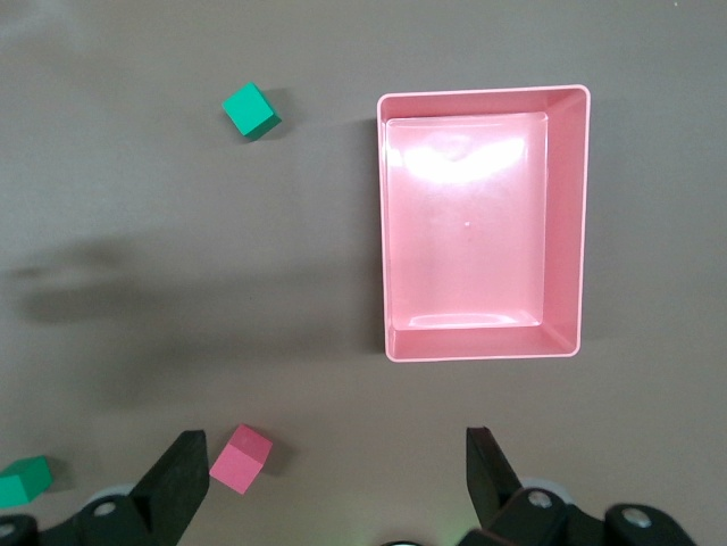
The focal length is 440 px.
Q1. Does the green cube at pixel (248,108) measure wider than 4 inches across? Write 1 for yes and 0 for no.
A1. 0

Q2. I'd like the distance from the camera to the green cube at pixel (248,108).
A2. 21.7 inches

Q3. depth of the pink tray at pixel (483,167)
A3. 23.7 inches

